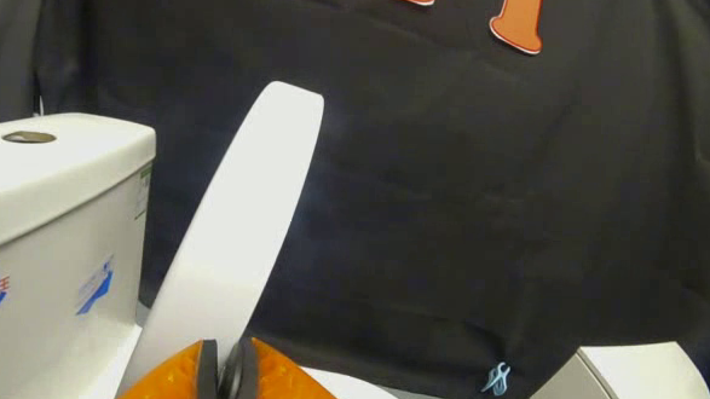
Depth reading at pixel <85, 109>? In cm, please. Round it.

approx. 94 cm

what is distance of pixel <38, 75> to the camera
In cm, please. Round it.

approx. 83 cm

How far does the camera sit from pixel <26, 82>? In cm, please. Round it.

approx. 78 cm

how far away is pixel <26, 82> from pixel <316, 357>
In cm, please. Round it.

approx. 132 cm

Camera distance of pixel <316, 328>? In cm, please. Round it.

approx. 116 cm

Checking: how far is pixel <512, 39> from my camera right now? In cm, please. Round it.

approx. 93 cm

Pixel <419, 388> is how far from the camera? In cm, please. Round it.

approx. 123 cm

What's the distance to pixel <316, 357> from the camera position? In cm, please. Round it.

approx. 118 cm

